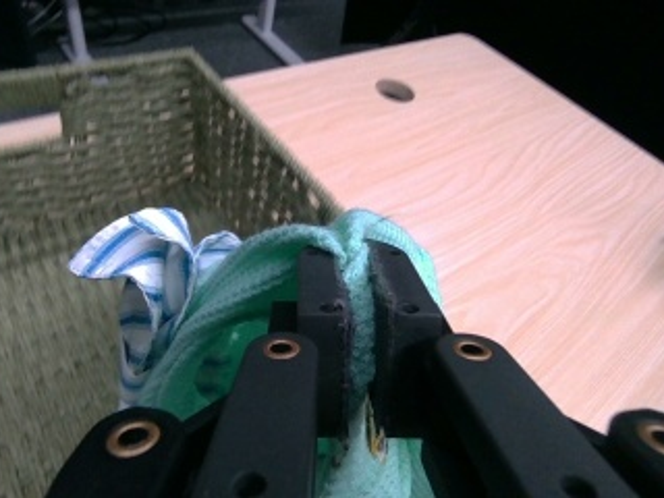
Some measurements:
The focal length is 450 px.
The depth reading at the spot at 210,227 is 34.4 centimeters.
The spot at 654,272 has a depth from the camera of 45.0 centimeters.
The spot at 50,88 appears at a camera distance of 25.2 centimeters.
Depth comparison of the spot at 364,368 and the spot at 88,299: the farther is the spot at 88,299.
